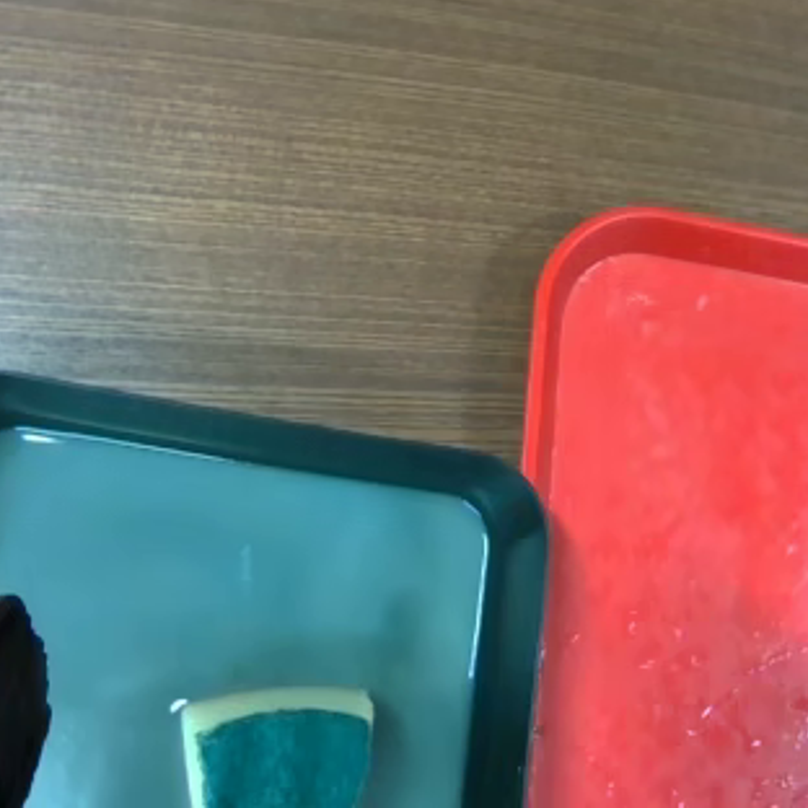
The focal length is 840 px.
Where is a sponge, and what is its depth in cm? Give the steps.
Position in the image: (280, 739)
Endpoints: (185, 748), (369, 748)
Size in pixels = 369 − 185 = 184 px
Actual size ≈ 5.0 cm
Distance from the camera = focal length × actual size ÷ size in pixels = 840 × 5.0 ÷ 184 = 22.8 cm
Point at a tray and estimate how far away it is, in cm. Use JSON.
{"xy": [234, 552], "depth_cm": 26.8}
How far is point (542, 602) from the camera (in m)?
0.248
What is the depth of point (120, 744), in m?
0.247
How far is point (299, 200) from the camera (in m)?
0.311
